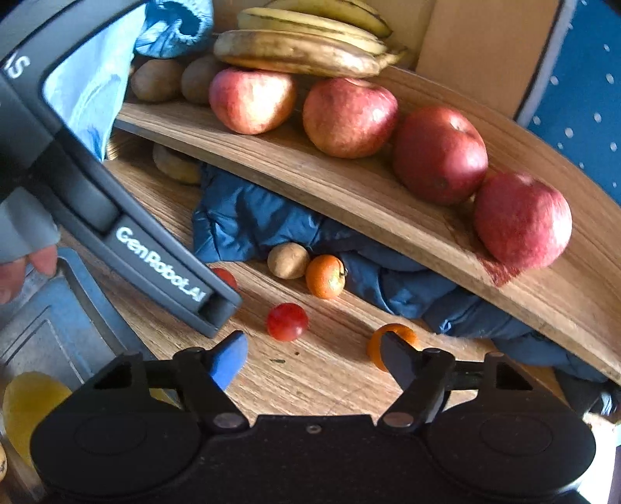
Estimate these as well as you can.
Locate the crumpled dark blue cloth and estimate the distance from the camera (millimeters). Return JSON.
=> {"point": [252, 221], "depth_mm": 202}
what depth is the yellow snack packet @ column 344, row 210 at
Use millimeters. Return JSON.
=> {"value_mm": null}
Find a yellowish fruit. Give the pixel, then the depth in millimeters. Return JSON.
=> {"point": [174, 165], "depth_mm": 246}
